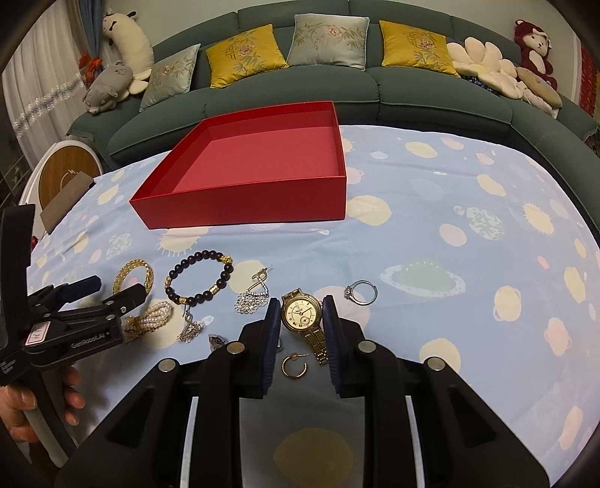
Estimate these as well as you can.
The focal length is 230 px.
> Estimate the distance from the camera to the gold watch seen at <300, 312>.
124 mm
> Distance of the spot at <257, 299> from the lens?
173 mm
> Say the depth of the spot at <445, 84>.
649 mm
> How much is the distance from the spot at <258, 312> to the empty red box seen at <243, 207>?
98 mm
> Work out which of the green sofa seen at <300, 94> and the empty red box seen at <243, 207> is closer to the camera.
The empty red box
> Distance from camera: which is greater, the spot at <299, 393> or the spot at <258, 312>?
The spot at <258, 312>
> Where along the depth axis is the spot at <193, 287>, counting from the camera?
186 mm
> In this picture, how far from the camera is the spot at <239, 258>?
200 mm
